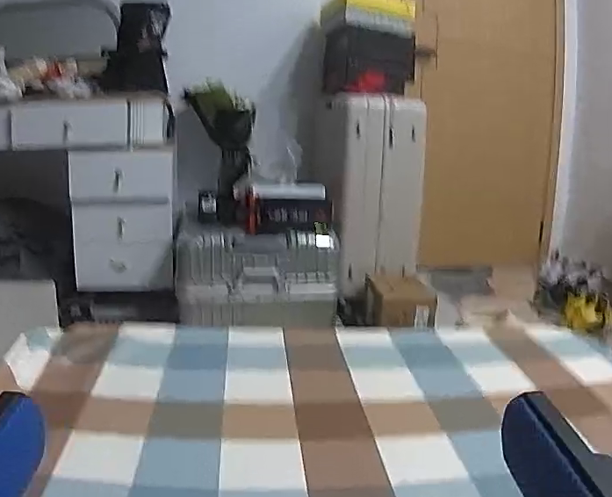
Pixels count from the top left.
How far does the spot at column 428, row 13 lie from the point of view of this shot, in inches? I'd estimate 83.9 in.
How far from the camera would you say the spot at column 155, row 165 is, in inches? It's roughly 64.8 in from the lens.
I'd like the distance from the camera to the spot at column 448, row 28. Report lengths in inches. Roughly 85.1 in from the viewpoint.
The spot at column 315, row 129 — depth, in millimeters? The spot at column 315, row 129 sits about 2054 mm away.
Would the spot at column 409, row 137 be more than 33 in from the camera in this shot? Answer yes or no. Yes.
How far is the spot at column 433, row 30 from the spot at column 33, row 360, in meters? Best guess: 2.134 m.
